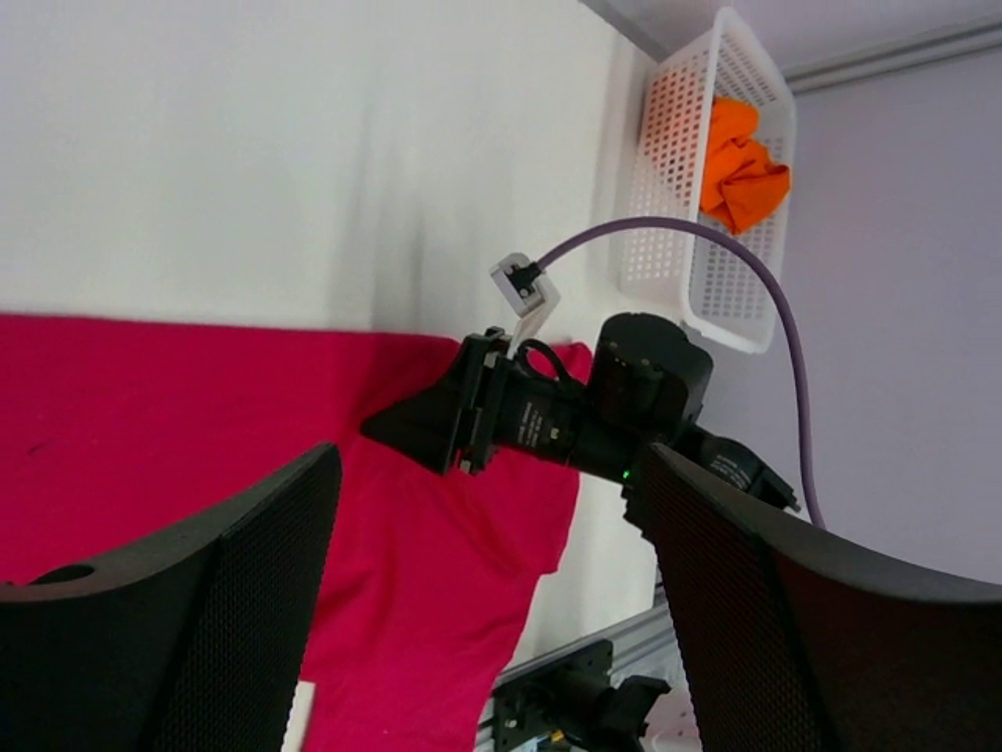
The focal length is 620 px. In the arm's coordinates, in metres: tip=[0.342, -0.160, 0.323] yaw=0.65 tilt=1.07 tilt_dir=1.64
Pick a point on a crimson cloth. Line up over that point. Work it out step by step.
Crimson cloth: at (136, 423)
Going straight down, the gripper lands at: (127, 388)
Gap right in the image ≈ 0.005 m
Gap up in the image ≈ -0.021 m
Image right, in the arm's axes = (cos(yaw), sin(yaw)) = (cos(0.65), sin(0.65)) = (0.796, 0.605)
Image up, in the arm's axes = (-sin(yaw), cos(yaw)) = (-0.605, 0.796)
Move = gap right × image right + gap up × image up = 0.005 × (0.796, 0.605) + (-0.021) × (-0.605, 0.796) = (0.017, -0.014) m
Target = tip + move = (0.342, -0.160) + (0.017, -0.014) = (0.359, -0.174) m
Distance to move = √(0.017² + (-0.014)²) = 0.022 m
Lined up before the move (within 0.02 m)? 0.022 ≥ 0.02, so no
